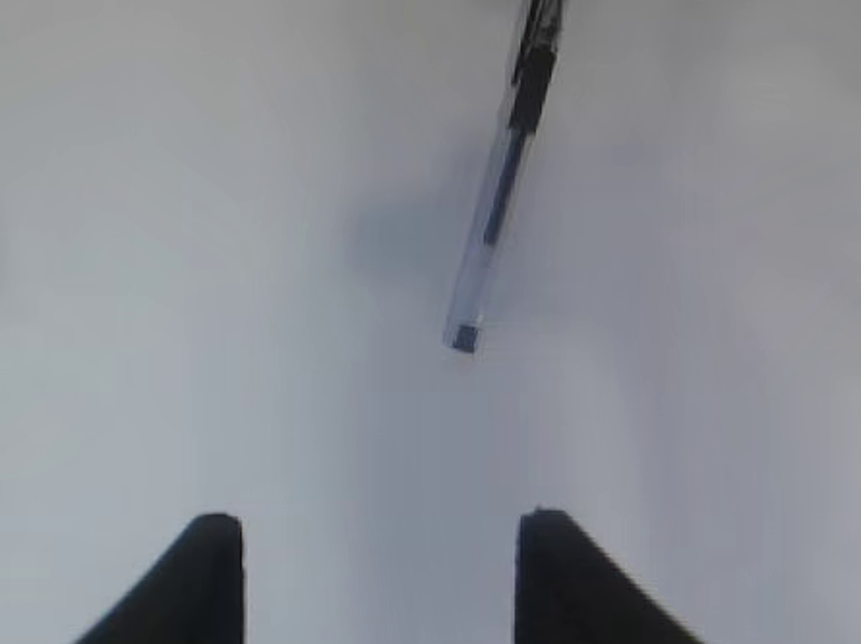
Along the hand's own axes, what displacement gets it to the pen at pixel (542,31)? (Unit: cm) Tell me briefly. Answer: 6.0cm to the right, 5.0cm up and 25.8cm forward, relative to the hand.
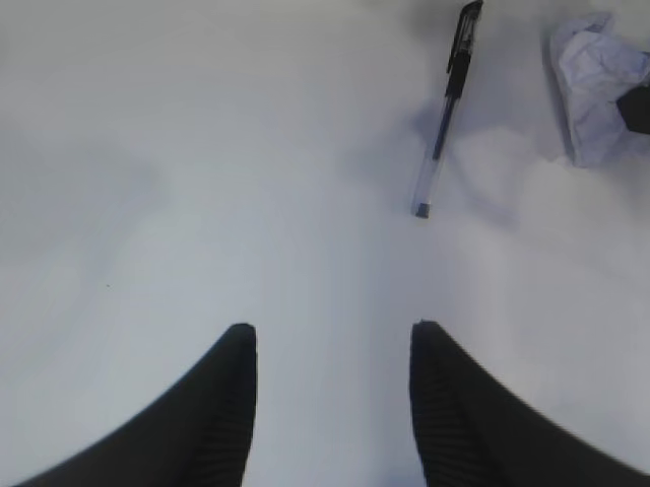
Along the hand's own axes, what displacement gets it to the pen at pixel (465,30)? (Unit: cm) Tell me briefly. Answer: 8.9cm to the right, 7.5cm up and 25.7cm forward, relative to the hand.
